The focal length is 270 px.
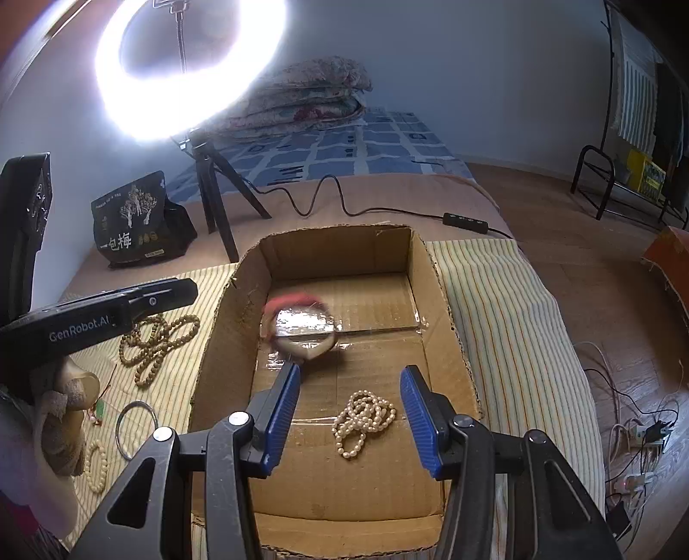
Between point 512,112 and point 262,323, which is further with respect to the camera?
point 512,112

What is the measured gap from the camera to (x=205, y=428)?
149 mm

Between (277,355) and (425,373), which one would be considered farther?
(277,355)

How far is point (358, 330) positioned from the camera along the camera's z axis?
9.68 inches

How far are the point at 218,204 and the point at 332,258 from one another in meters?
0.192

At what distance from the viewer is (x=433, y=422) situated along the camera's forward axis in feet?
0.230

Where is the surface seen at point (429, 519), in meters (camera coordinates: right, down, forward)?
(0.056, 0.149, 0.126)

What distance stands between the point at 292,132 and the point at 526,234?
1.052 metres

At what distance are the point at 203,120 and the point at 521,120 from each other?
69.62 inches

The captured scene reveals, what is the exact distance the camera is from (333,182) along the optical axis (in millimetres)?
489

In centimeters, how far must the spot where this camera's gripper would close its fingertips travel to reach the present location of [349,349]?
10.6

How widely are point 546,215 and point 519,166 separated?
0.635 metres

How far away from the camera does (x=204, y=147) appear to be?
282mm

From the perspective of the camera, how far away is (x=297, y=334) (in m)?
0.239

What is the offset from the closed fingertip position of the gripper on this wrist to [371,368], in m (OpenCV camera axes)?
(0.020, 0.023, 0.091)

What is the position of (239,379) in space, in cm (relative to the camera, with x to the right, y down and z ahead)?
(-9.1, 6.8, 20.5)

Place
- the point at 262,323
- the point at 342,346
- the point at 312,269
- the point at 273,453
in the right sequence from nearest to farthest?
the point at 273,453, the point at 342,346, the point at 262,323, the point at 312,269

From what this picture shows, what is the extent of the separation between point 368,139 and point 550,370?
83.0 cm

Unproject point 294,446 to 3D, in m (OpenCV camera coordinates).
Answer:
(-0.040, 0.113, 0.179)

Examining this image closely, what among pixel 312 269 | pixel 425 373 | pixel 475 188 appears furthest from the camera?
pixel 475 188

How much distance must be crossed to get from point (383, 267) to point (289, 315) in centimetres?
11.3

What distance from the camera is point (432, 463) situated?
0.061m

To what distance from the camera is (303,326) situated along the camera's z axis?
24.2cm

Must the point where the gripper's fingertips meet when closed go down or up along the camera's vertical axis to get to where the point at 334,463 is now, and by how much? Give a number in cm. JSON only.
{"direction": "down", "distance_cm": 8.4}

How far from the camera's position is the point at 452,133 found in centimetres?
128.1

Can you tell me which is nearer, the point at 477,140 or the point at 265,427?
the point at 265,427

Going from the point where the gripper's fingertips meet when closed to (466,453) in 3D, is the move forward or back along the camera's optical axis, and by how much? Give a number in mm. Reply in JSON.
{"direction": "back", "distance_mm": 73}
